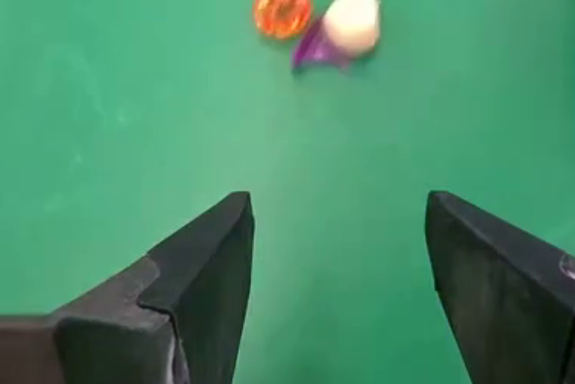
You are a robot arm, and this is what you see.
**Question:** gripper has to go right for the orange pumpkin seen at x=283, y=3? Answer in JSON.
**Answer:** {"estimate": false}

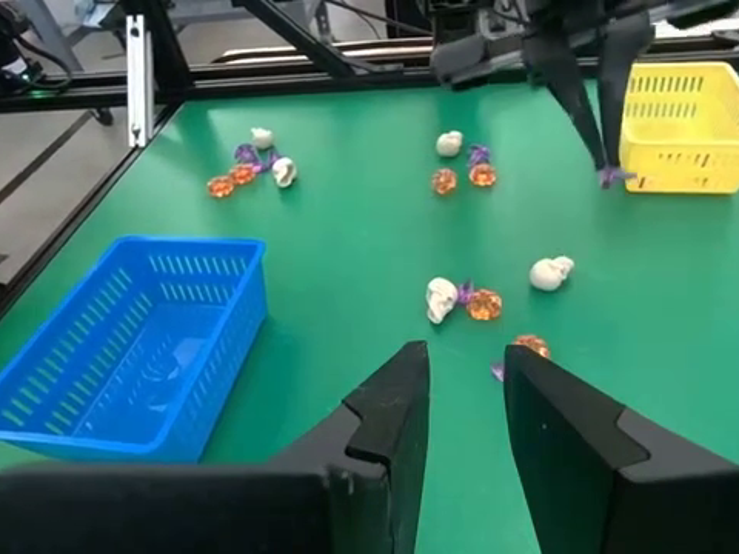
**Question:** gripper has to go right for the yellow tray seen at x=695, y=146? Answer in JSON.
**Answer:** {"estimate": true}

